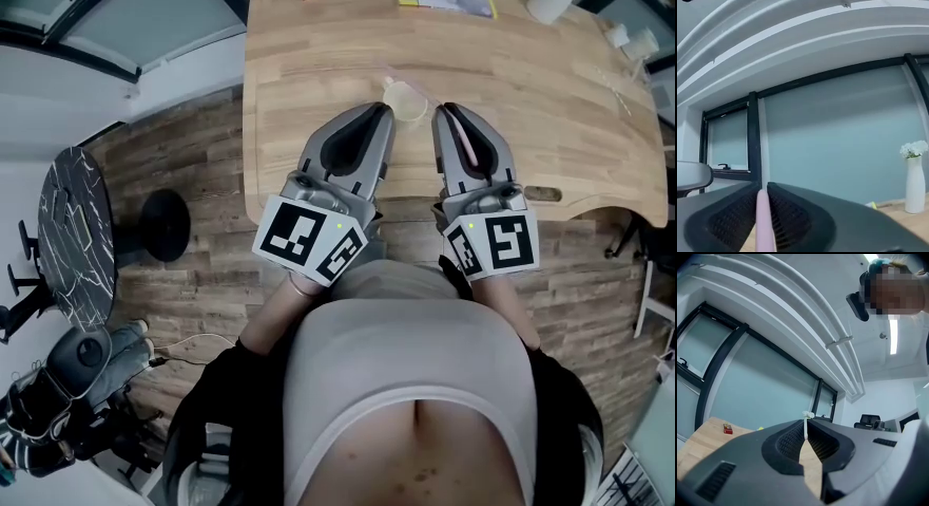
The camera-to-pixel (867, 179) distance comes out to 34.0 inches.
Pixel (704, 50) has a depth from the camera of 26.5 inches.
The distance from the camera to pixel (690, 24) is 39.3 inches.
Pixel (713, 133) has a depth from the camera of 49.1 inches.
